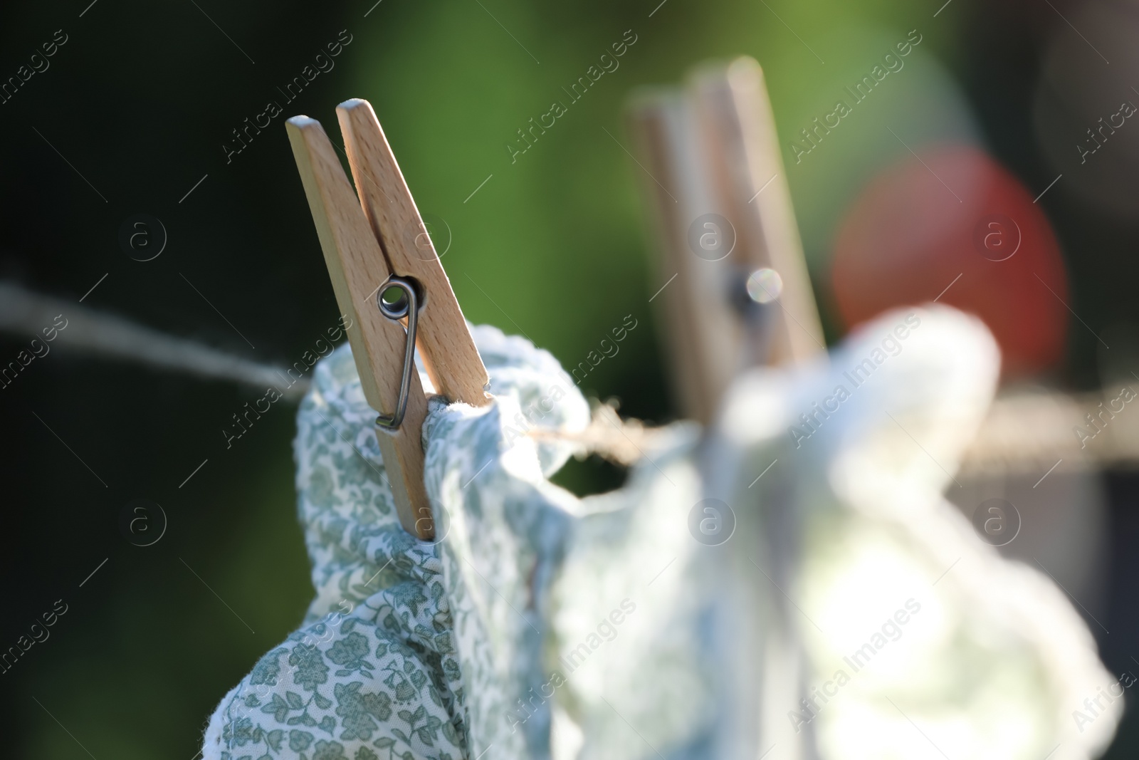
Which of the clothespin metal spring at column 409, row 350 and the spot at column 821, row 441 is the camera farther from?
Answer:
the clothespin metal spring at column 409, row 350
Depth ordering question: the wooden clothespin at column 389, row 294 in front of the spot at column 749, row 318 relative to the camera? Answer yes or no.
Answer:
no
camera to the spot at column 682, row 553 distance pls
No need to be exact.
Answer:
5 in
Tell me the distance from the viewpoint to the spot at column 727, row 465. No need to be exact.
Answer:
5 in
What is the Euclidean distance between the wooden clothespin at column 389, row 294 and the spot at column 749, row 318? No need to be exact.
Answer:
3 in
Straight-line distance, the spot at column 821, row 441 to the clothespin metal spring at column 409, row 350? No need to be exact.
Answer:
3 in
